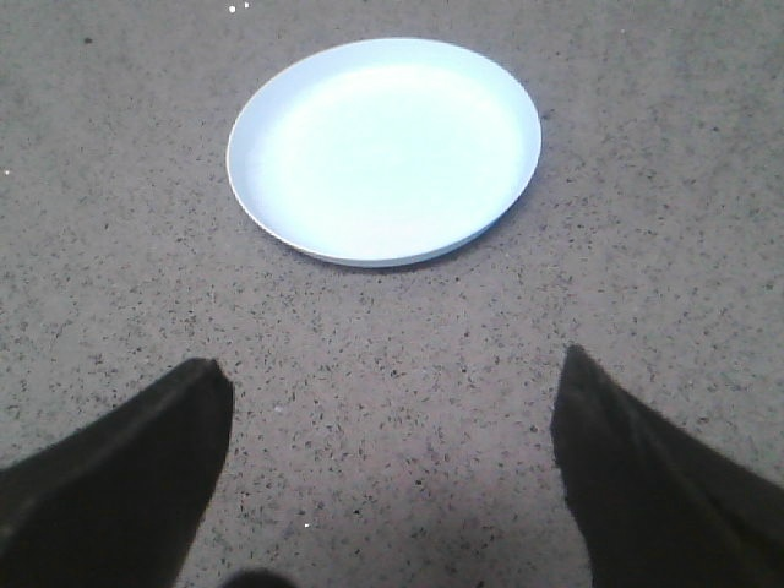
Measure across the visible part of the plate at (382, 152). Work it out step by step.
Physical span ≈ 18.2 cm
Edge pixels: (227, 152), (539, 152)
Apparent span = 539 - 227 = 312 px
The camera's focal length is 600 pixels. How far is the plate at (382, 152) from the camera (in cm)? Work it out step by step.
Depth = focal length × physical span / apparent span = 600 × 18.2 / 312 = 35.0 cm
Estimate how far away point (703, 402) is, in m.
0.267
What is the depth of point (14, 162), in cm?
39.9
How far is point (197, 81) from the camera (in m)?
0.432
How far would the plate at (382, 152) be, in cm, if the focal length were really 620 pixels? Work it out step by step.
Depth = focal length × physical span / apparent span = 620 × 18.2 / 312 = 36.2 cm
